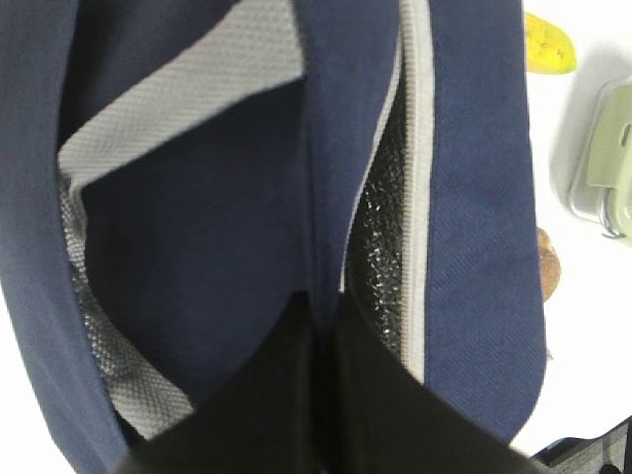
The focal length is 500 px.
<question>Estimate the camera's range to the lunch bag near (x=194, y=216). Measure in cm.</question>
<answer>Roughly 11.7cm from the viewpoint.</answer>
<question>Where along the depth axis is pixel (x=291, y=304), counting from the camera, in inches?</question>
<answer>I'd estimate 4.4in.</answer>
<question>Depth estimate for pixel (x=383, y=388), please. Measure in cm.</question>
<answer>Maybe 8.0cm.</answer>
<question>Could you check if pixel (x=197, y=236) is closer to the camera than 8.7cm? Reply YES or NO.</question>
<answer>NO</answer>
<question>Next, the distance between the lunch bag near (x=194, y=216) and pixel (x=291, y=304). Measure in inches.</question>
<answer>Around 1.2in, point to point.</answer>
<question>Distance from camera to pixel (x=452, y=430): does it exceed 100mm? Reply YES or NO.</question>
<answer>NO</answer>
